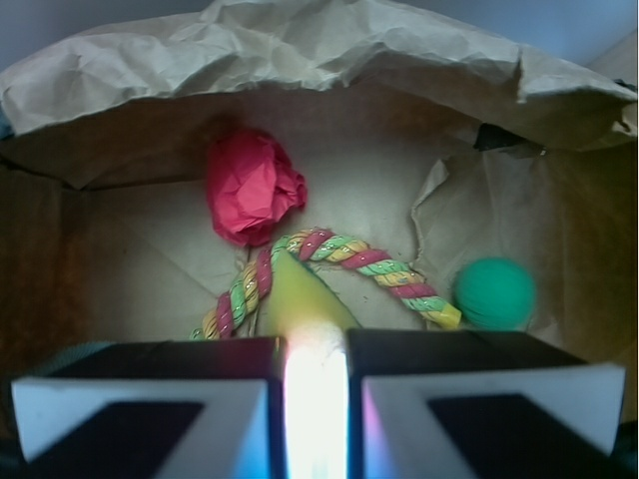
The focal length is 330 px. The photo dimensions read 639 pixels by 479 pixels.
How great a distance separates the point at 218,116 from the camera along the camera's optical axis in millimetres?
169

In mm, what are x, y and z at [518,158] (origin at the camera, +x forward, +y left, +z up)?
(181, -123, 49)

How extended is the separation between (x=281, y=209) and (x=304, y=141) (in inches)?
2.35

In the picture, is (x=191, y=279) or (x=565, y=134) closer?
(x=565, y=134)

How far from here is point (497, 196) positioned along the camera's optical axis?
0.194 meters

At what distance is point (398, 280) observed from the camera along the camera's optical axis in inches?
7.55

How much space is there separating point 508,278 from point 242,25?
0.166 metres

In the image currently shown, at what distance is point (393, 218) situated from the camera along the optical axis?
199 mm

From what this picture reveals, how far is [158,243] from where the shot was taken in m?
0.194

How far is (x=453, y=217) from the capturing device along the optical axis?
0.647 feet

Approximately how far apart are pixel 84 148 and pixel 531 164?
9.10 inches

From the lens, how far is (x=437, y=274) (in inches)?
7.75

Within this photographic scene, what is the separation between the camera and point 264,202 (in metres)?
0.147

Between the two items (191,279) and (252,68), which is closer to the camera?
(252,68)

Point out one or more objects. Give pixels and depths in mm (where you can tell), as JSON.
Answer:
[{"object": "crumpled red paper ball", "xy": [252, 186], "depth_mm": 147}, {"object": "yellow-green sponge", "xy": [299, 300]}, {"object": "green ball", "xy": [494, 291], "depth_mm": 168}, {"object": "brown paper bag", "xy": [299, 49], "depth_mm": 103}]

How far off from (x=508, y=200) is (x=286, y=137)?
0.447 feet

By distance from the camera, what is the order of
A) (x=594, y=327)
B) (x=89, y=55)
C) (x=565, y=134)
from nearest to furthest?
1. (x=89, y=55)
2. (x=565, y=134)
3. (x=594, y=327)

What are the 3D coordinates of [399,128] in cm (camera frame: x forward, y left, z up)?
(19.1, -5.6, 6.8)
